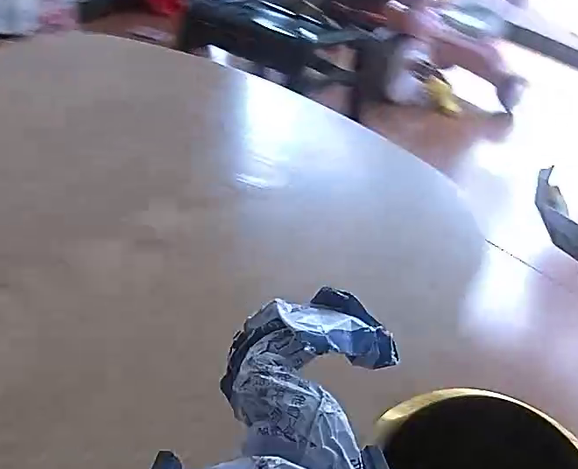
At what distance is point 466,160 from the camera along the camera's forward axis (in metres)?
1.40

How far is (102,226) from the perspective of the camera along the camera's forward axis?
0.857 feet

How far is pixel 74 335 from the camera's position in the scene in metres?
0.20

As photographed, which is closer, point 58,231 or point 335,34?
point 58,231

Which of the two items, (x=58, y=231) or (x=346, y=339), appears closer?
(x=346, y=339)

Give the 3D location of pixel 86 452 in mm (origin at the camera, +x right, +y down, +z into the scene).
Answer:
(-69, 73, 163)

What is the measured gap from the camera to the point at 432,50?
5.366 feet

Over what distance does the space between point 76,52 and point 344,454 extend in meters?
0.48

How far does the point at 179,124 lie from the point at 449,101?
56.99 inches

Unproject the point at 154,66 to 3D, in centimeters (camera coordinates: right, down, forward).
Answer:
(-11.3, -14.8, 44.2)

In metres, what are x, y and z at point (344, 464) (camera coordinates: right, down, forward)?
(0.011, 0.043, 0.096)

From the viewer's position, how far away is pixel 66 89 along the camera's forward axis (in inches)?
15.49

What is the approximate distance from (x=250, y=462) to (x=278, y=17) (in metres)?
1.34

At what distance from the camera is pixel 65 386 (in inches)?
7.23

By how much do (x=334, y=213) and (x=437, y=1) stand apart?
153.4 cm

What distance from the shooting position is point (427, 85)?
1.61 m

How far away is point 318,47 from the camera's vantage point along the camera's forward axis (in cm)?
114.2

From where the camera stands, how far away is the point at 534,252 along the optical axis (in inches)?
43.76

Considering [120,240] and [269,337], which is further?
[120,240]

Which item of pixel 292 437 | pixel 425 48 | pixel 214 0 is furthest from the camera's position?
pixel 425 48

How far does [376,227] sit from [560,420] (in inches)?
26.32

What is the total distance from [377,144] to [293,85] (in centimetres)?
81.7

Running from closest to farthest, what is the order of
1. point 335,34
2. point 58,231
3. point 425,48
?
point 58,231, point 335,34, point 425,48
